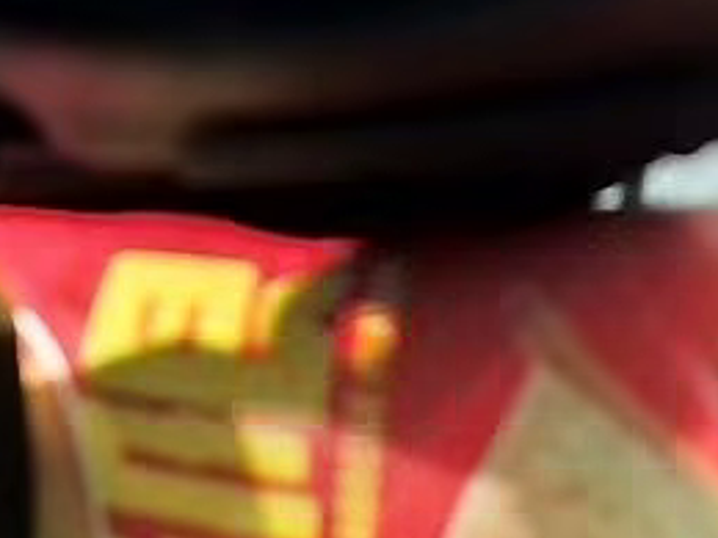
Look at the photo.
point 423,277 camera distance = 3.3 inches
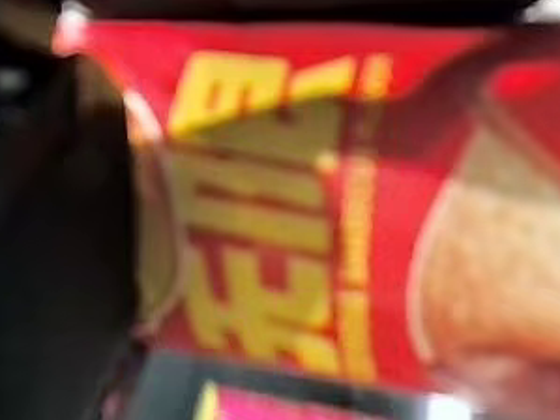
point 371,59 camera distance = 3.1 inches
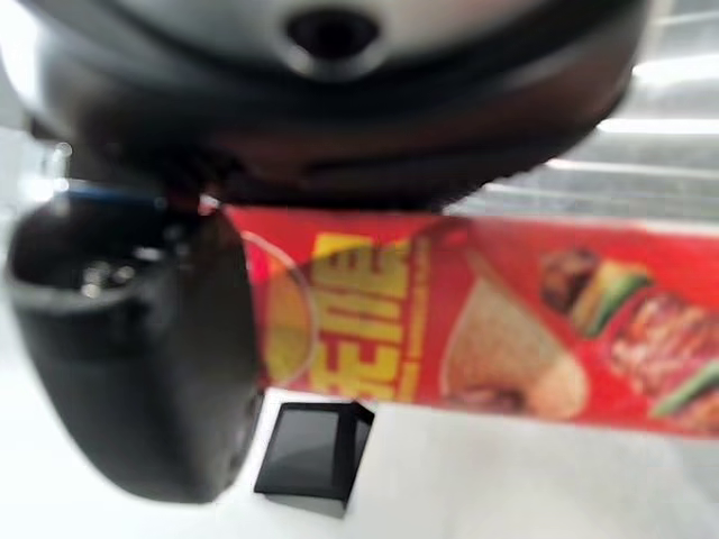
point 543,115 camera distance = 2.4 inches
